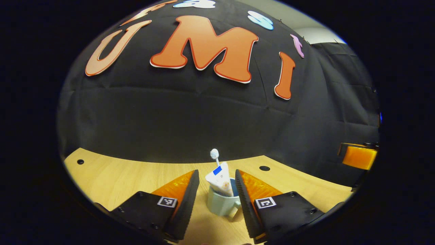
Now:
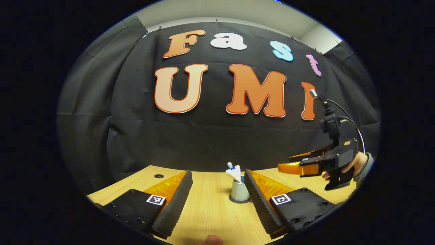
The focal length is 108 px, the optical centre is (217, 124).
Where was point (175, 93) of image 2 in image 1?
[103, 53]
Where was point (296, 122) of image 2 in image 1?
[265, 97]
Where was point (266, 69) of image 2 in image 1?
[231, 24]
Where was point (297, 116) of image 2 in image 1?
[268, 90]
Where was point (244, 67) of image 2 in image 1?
[198, 17]
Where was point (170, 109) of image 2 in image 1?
[92, 71]
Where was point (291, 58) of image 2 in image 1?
[270, 28]
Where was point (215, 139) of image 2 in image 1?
[132, 109]
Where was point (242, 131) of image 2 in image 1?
[173, 97]
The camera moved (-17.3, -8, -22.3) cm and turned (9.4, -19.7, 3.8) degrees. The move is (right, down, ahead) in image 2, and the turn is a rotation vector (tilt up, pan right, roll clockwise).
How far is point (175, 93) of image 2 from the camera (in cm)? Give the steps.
Same point in image 1: (103, 53)
Lens distortion: too large to triangulate
Depth ≈ 54.4 cm
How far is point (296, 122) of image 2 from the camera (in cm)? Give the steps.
Same point in image 1: (265, 97)
Lens distortion: too large to triangulate
Depth ≈ 60.9 cm
